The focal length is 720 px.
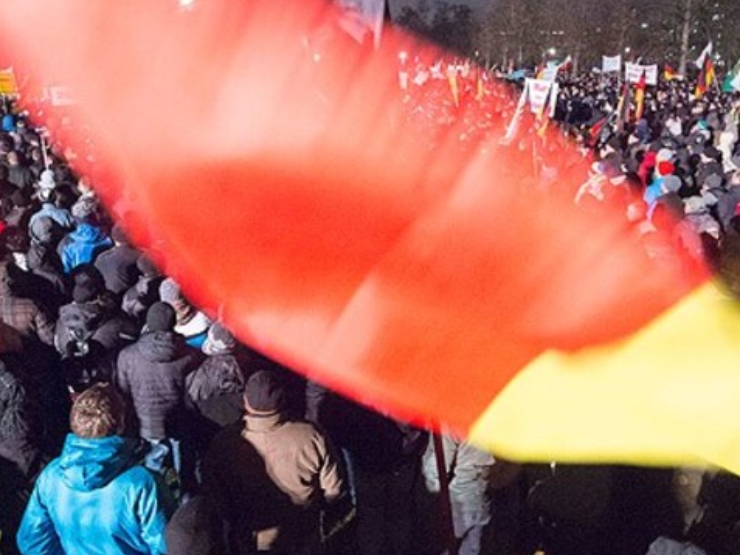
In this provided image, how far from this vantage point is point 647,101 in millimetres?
21927

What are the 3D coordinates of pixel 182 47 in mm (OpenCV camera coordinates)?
(-1225, -1510, 4746)

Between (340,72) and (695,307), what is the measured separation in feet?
10.5

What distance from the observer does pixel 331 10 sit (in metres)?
3.63

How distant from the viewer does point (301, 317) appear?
570 centimetres

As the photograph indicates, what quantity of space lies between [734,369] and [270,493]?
3022 millimetres

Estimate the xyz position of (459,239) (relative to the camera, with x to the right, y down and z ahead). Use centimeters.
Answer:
(92, -39, 725)

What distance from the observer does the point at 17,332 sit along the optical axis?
16.1ft

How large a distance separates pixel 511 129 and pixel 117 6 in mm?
8080

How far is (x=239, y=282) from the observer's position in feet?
19.4

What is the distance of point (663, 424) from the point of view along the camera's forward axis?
4.46 m

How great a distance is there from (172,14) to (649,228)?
16.2 feet

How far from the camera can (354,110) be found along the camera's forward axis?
529 cm

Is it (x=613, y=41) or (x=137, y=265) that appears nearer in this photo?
(x=137, y=265)

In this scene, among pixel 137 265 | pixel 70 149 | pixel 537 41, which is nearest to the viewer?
pixel 137 265

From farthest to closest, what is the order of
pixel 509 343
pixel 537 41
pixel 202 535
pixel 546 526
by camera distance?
pixel 537 41 > pixel 509 343 > pixel 546 526 > pixel 202 535

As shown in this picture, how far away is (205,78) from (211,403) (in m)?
2.30

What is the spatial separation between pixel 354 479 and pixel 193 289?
222 cm

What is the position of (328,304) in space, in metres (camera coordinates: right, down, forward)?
(-0.33, 0.22, 5.83)

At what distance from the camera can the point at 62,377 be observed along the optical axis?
5.38 m

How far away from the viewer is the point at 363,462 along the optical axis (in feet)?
13.8

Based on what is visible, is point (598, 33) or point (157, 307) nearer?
point (157, 307)

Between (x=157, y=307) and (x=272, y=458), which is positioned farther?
(x=157, y=307)
